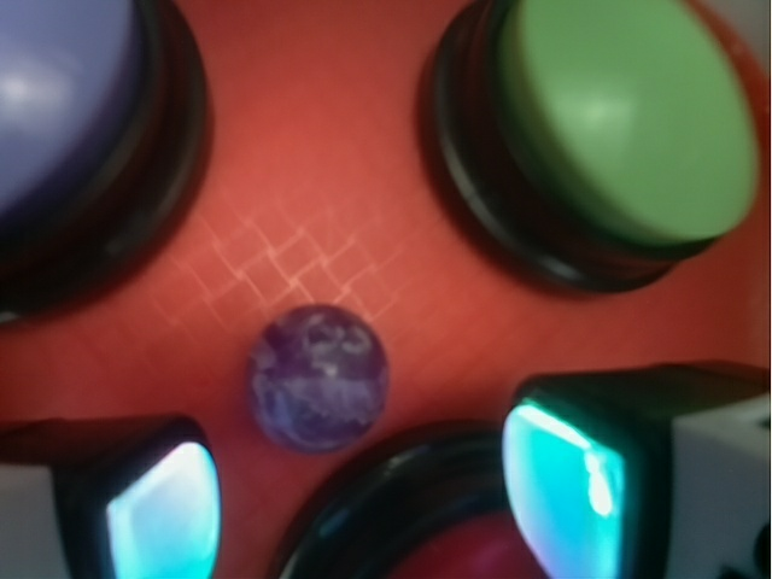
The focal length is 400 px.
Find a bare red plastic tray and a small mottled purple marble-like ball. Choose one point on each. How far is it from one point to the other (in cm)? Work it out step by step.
Bare red plastic tray: at (327, 181), depth ≈ 8.9 cm
Small mottled purple marble-like ball: at (320, 378), depth ≈ 6.2 cm
Offset across the image ≈ 3.8 cm
Depth offset = 8.9 - 6.2 = 2.7 cm
Total distance = √(offset across the image² + depth offset²) = √(3.8² + 2.7²) = 4.7 cm
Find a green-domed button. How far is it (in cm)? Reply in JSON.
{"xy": [627, 115], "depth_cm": 7.3}
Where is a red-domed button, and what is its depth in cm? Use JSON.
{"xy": [398, 520], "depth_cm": 6.7}
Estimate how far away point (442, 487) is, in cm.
7.0
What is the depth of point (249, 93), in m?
0.09
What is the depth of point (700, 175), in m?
0.08
